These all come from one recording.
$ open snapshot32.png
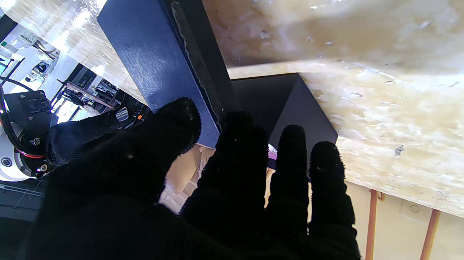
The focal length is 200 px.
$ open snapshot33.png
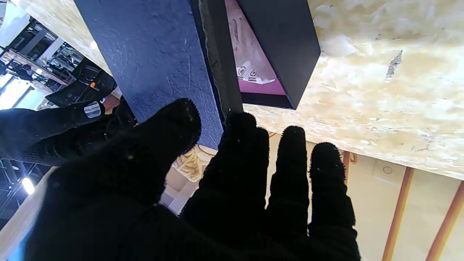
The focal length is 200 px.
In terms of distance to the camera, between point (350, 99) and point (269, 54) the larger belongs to point (350, 99).
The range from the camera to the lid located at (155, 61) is 13.9 cm.
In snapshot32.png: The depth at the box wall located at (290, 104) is 18.7 cm.
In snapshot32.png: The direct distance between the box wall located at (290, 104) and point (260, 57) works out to 5.7 cm.
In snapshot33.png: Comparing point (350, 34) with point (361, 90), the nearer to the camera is point (350, 34).
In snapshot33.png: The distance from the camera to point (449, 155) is 25.7 cm.
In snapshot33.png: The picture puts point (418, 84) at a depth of 19.0 cm.
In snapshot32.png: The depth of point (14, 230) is 307.6 cm.
